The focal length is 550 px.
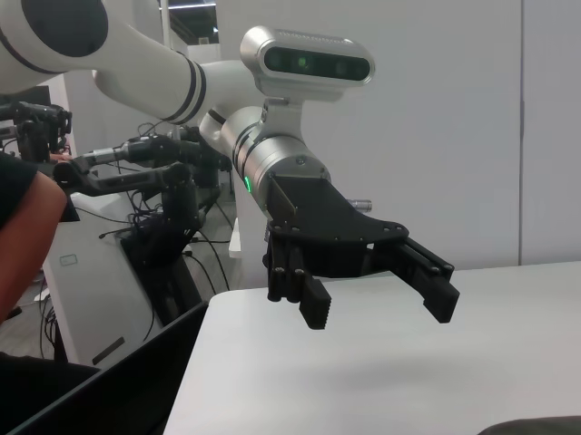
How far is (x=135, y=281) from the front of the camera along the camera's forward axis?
1679 mm

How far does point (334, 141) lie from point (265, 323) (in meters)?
0.27

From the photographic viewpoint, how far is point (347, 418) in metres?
0.44

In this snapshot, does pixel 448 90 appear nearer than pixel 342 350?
No

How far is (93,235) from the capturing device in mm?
1566

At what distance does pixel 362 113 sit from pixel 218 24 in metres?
0.22

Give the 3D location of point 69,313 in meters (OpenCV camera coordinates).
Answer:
(-0.608, 0.251, 1.490)

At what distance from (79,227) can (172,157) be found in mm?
335

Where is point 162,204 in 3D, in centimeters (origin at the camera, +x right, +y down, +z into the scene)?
(-35.5, -4.2, 147.2)

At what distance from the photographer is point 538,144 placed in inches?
29.72

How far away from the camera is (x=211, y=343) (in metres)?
0.60

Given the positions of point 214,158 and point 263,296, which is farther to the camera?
point 214,158

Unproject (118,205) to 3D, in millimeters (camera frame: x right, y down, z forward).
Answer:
(-531, -44, 1655)

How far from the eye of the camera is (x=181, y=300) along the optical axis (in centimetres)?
175.3

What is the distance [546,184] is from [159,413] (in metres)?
0.59

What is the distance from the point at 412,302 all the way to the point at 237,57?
0.39 m

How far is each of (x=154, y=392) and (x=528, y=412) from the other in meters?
0.40

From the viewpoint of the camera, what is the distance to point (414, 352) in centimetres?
54.2

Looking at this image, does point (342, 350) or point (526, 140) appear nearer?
point (342, 350)

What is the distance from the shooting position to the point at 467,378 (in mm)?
486

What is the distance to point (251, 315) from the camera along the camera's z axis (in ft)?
2.20

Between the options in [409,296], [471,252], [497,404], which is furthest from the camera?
[471,252]

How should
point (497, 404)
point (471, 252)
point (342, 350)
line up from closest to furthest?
point (497, 404) → point (342, 350) → point (471, 252)
